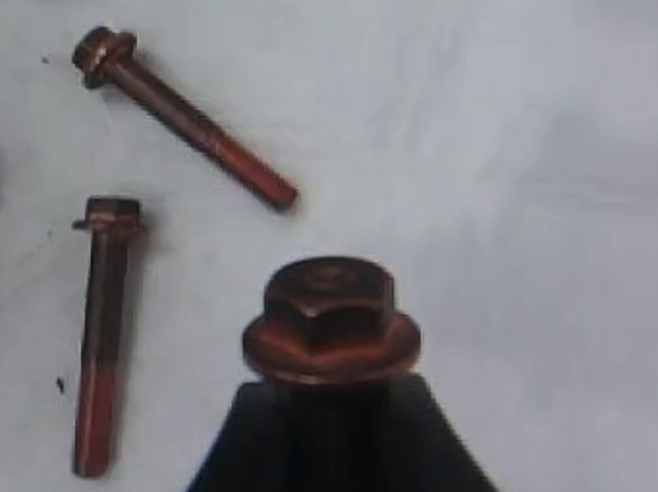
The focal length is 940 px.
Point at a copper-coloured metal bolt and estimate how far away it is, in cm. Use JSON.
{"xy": [112, 220], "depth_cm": 24.3}
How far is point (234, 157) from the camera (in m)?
0.253
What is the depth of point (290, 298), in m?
0.097
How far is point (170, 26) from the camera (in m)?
0.266
